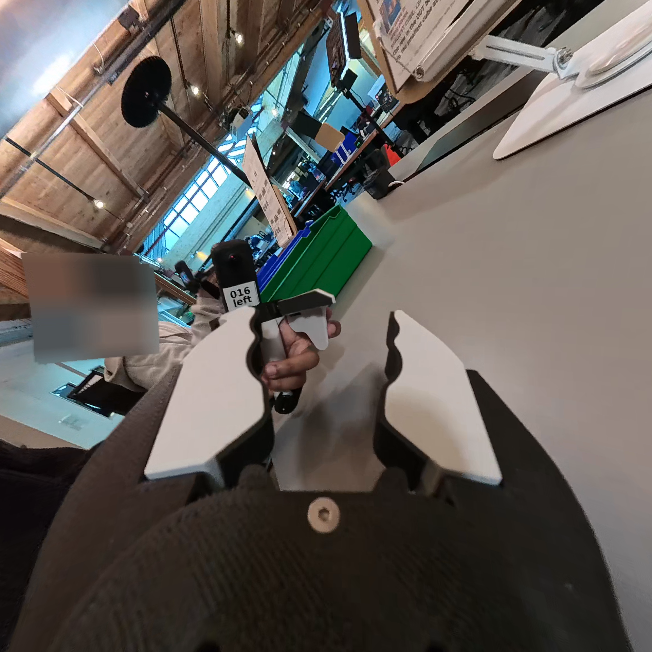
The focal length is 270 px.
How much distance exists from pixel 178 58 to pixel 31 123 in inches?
96.63

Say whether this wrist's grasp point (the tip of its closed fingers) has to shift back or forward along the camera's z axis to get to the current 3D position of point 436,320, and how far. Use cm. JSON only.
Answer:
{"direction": "forward", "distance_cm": 11.2}

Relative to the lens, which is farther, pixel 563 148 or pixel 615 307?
pixel 563 148

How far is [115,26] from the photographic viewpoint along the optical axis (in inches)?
113.92

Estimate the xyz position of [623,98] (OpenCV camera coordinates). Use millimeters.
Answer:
(251, -192, 231)

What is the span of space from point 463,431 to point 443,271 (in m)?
0.260

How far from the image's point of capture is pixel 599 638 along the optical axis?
4.1cm

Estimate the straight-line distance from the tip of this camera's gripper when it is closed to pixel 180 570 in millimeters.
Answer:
114

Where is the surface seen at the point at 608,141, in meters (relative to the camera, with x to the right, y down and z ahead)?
(0.228, -0.149, 0.221)

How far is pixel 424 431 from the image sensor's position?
7.1 cm

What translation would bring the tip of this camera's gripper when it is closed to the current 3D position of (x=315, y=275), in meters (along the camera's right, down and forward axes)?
(-0.019, -0.084, 0.354)

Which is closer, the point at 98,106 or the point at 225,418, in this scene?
the point at 225,418

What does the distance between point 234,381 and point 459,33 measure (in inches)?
13.80

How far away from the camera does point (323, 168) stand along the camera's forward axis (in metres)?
4.640

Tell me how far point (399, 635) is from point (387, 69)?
47.5cm

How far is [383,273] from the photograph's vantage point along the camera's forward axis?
42.1cm

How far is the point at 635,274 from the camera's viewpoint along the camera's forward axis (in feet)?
0.490

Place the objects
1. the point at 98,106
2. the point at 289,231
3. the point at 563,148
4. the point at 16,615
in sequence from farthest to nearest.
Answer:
the point at 98,106 → the point at 289,231 → the point at 563,148 → the point at 16,615

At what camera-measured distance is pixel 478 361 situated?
19.5cm

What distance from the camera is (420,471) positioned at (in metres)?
0.066

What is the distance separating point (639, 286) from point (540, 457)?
14.9 cm

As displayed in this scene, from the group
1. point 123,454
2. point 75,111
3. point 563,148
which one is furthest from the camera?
point 75,111

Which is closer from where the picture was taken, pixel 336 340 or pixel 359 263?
pixel 336 340

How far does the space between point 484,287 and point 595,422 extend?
13.4 cm

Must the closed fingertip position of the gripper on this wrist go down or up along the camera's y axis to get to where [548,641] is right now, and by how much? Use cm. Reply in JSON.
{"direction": "down", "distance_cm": 5.1}

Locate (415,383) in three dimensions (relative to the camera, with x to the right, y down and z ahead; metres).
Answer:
(0.028, 0.018, 0.086)

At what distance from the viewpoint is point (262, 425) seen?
72 mm
